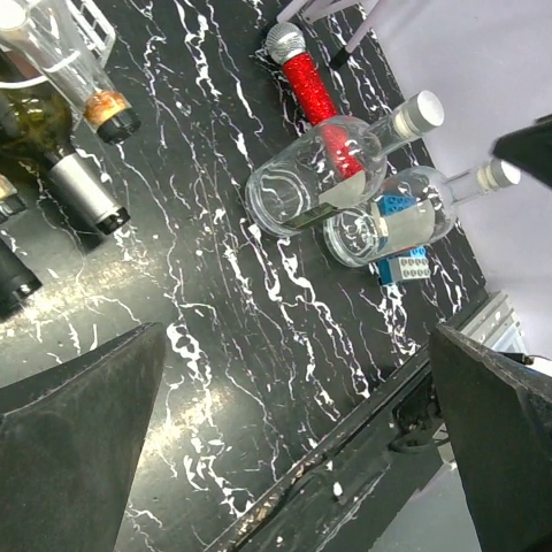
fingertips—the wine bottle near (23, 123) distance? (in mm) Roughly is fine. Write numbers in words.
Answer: Three hundred one millimetres
